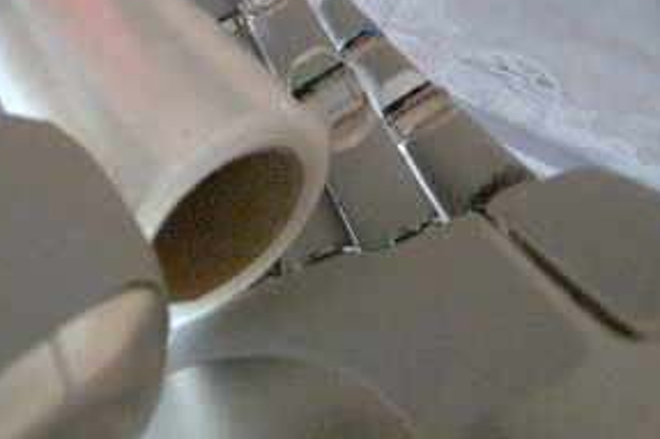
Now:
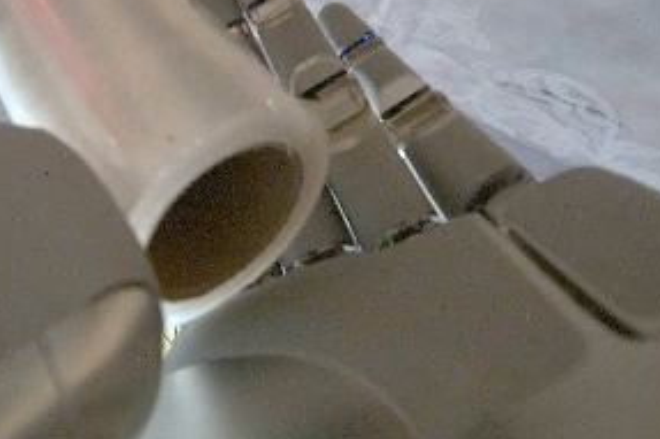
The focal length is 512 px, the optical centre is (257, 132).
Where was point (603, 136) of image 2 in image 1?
[550, 103]
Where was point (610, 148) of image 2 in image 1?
[556, 113]
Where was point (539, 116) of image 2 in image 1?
[498, 87]
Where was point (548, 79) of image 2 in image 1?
[505, 57]
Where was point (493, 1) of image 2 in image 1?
out of view
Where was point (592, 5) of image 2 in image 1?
out of view
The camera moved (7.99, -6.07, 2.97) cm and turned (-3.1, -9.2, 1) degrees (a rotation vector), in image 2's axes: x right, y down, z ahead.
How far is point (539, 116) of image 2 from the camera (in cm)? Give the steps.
Same point in image 1: (498, 87)
Lens distortion: small
Without the rotation = (498, 87) rotated by (3.1, 9.2, -1) degrees = (609, 48)
Parallax in x = 609 - 539 = 70 px
Pixels from centre = 609 - 257 = 352 px
Depth = (focal length × move right - pixels from centre × move ahead) / parallax = (512 × 7.99 - 352 × 2.97) / 70 = (4090.88 - 1045.44) / 70 = 3045.44 / 70 = 43.5 cm
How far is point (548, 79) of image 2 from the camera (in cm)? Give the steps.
Same point in image 1: (505, 57)
Lens distortion: small
Without the rotation = (505, 57) rotated by (3.1, 9.2, -1) degrees = (618, 14)
Parallax in x = 618 - 548 = 70 px
Pixels from centre = 618 - 257 = 361 px
Depth = (focal length × move right - pixels from centre × move ahead) / parallax = (512 × 7.99 - 361 × 2.97) / 70 = (4090.88 - 1072.17) / 70 = 3018.71 / 70 = 43.1 cm
